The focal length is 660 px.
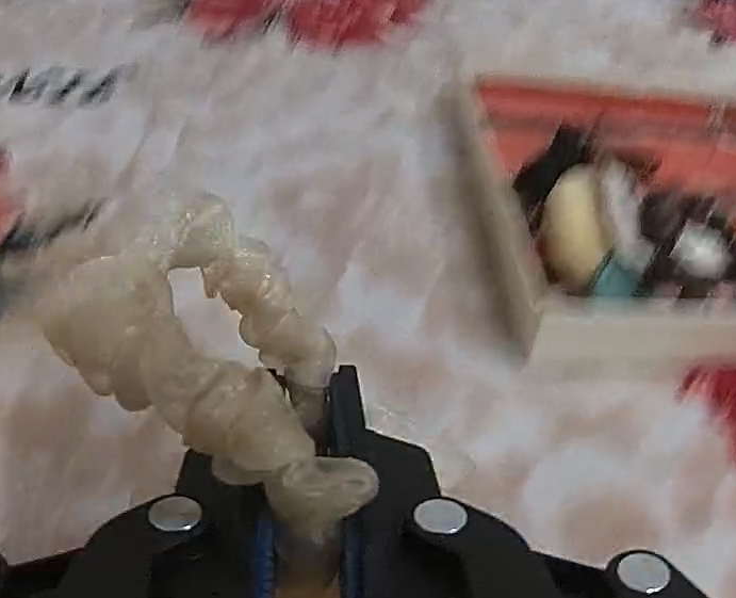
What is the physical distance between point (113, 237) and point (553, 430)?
22.7 centimetres

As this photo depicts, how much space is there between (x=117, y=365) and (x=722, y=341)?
25.4 cm

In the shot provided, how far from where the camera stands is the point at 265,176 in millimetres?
360

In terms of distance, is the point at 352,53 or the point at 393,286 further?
the point at 352,53

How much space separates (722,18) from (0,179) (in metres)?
0.764

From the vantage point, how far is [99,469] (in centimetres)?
21.8

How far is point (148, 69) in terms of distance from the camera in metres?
0.475

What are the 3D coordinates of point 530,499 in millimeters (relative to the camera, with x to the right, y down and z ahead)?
(59, 72, 223)

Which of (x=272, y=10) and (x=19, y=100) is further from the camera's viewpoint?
(x=272, y=10)

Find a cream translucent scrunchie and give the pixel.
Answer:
[190,337]

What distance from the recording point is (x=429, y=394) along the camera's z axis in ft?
0.835

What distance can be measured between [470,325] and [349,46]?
32.2 cm

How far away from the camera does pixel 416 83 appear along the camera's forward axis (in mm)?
460

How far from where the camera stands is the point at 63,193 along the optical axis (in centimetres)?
34.1

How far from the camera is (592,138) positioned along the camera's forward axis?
410mm

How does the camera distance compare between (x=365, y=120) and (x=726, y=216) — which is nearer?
(x=726, y=216)

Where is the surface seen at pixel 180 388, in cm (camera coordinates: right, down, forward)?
(-2.5, 1.2, 8.6)

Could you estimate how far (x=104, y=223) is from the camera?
32.4 cm

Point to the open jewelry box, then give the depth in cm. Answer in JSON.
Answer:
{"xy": [561, 343], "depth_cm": 25.4}
